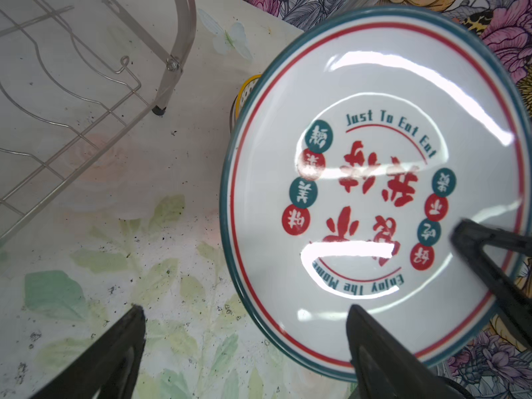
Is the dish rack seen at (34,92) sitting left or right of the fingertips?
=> Left, no doubt.
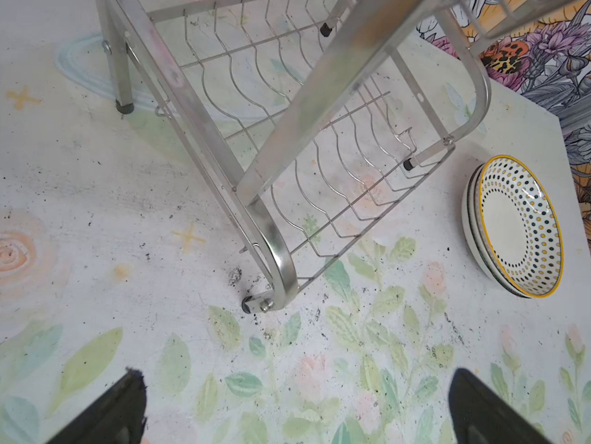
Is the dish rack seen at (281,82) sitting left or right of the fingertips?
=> Left, no doubt.
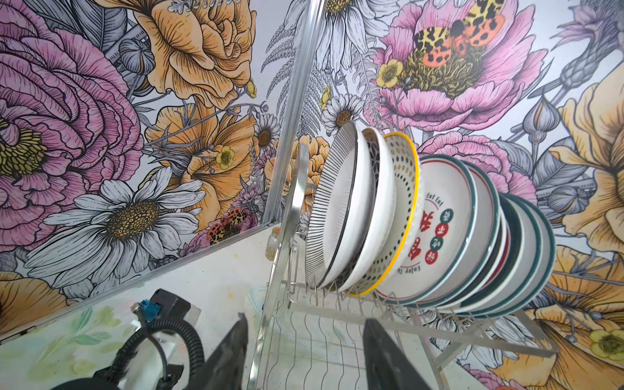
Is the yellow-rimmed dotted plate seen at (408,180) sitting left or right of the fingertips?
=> Right, no doubt.
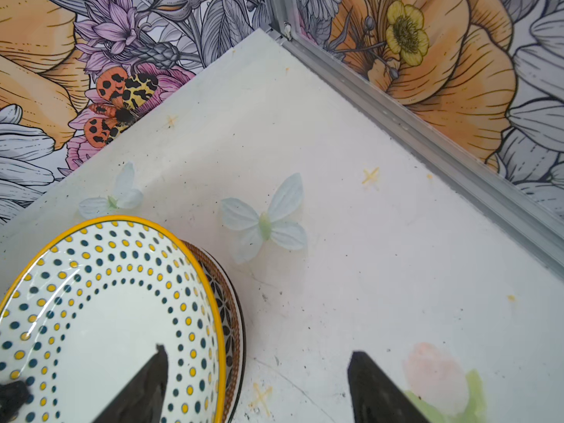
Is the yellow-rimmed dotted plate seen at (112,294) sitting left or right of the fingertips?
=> Left, no doubt.
